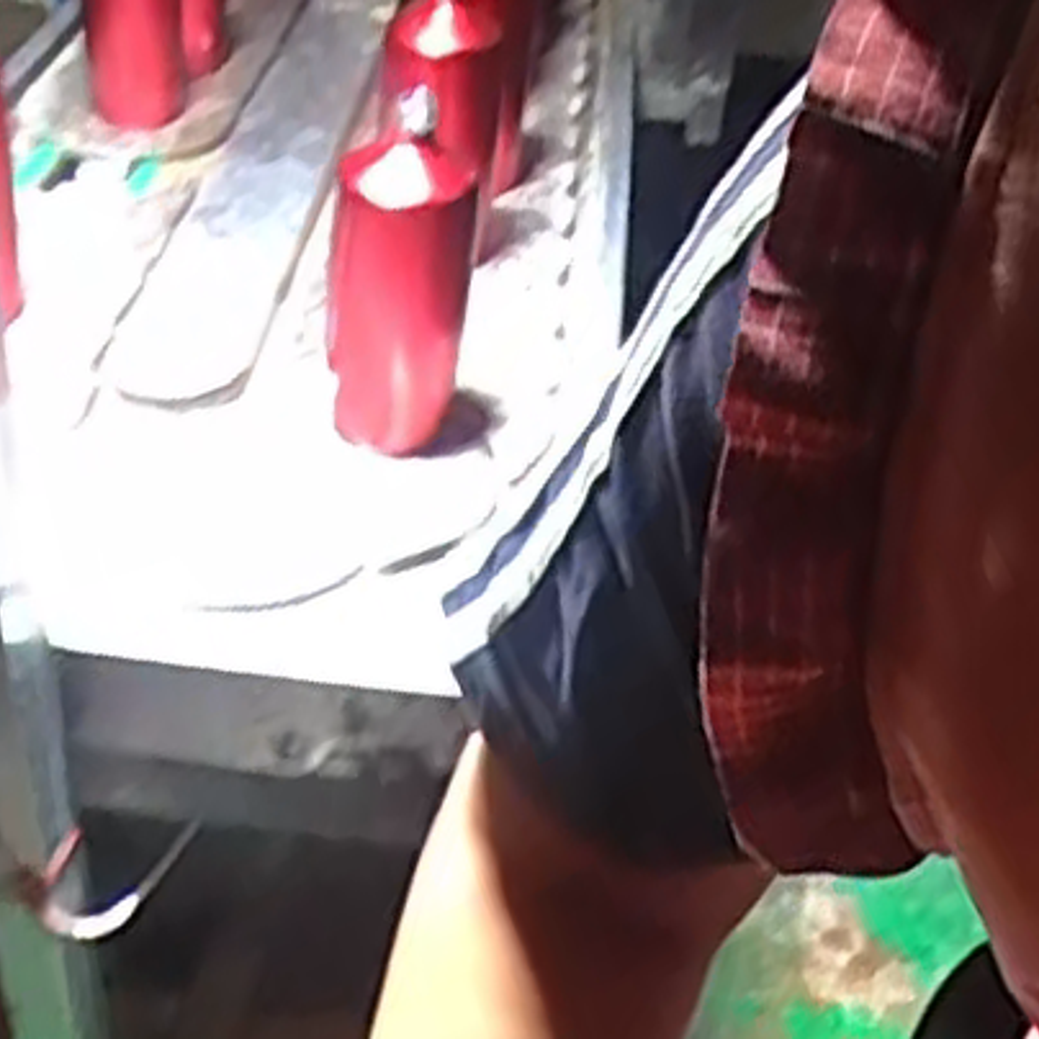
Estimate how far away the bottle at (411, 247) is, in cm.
95.7
